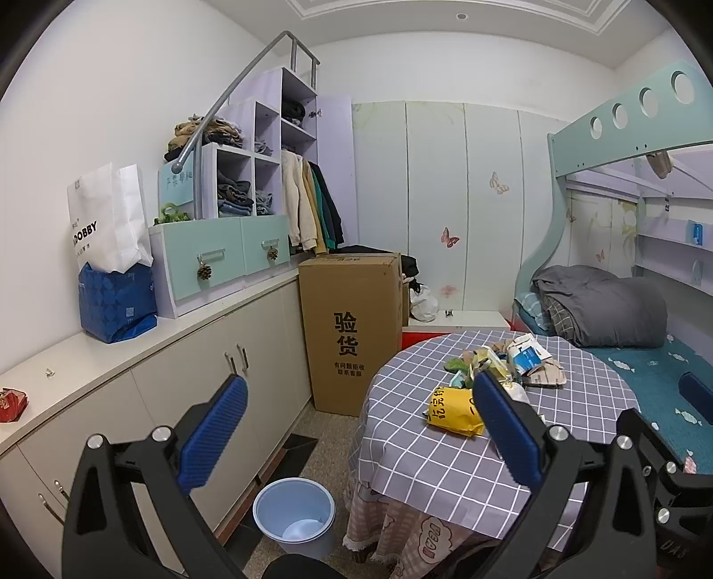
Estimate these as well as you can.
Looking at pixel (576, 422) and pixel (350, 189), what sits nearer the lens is pixel (576, 422).
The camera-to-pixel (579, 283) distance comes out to 1.22 m.
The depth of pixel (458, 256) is 1.71 m.
